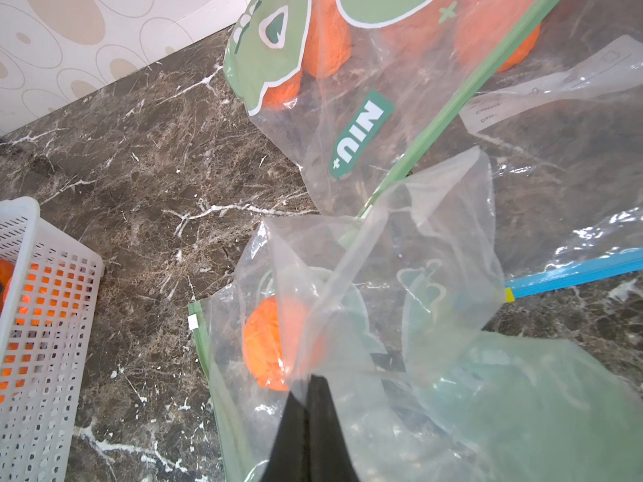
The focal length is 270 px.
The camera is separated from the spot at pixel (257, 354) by 8 inches.
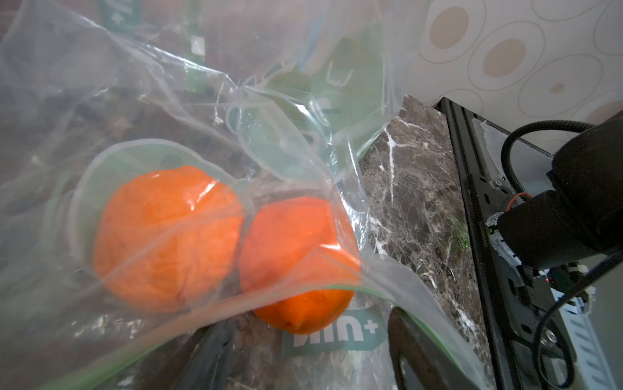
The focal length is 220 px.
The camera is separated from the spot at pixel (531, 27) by 14 inches.
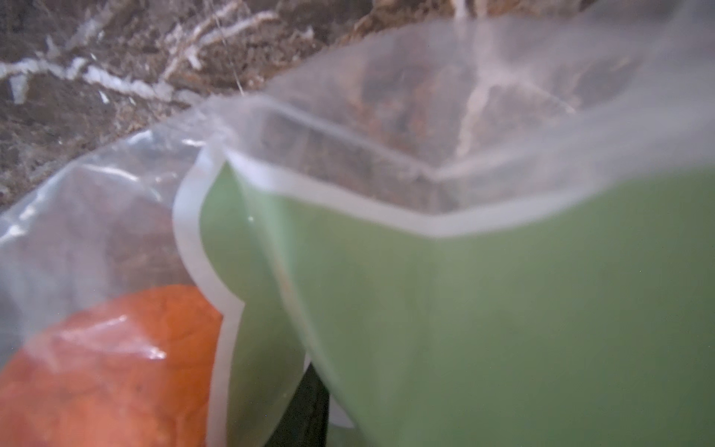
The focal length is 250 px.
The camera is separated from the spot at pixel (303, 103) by 3 inches.
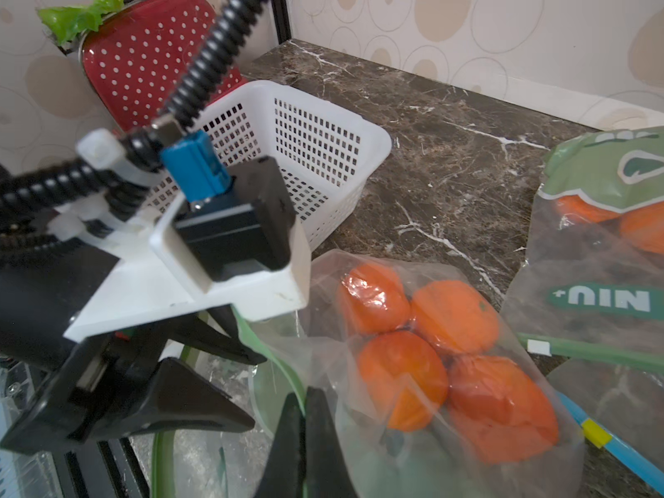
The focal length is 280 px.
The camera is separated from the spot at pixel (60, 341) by 4 inches.
